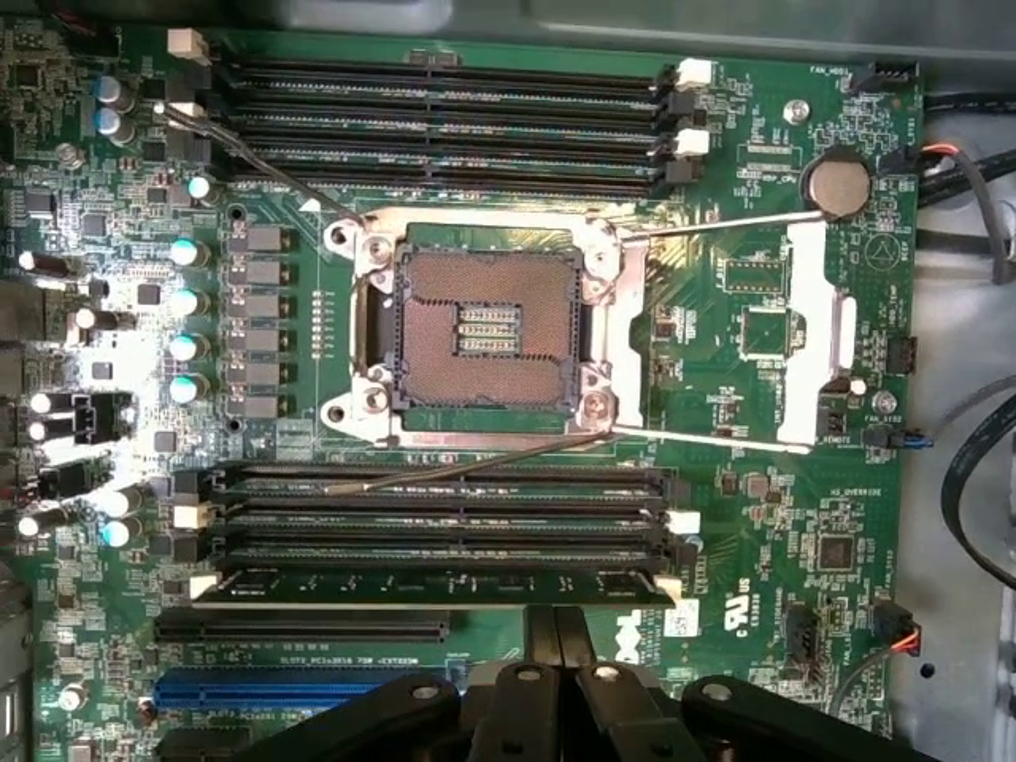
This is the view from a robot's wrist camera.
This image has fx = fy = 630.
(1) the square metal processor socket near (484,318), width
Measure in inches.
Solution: Looks like 2.3 in.
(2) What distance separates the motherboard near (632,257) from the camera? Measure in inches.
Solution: That's 7.6 in.
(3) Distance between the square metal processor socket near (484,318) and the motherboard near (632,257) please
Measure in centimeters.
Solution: I'd say 5.0 cm.
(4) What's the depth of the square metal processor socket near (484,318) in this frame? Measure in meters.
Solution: Looks like 0.201 m.
